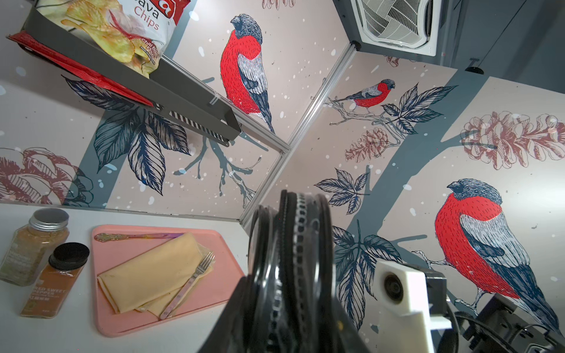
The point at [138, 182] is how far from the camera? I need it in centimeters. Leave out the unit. 61.7
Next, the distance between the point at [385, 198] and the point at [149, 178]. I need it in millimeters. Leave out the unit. 793
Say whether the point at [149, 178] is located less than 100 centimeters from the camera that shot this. Yes.
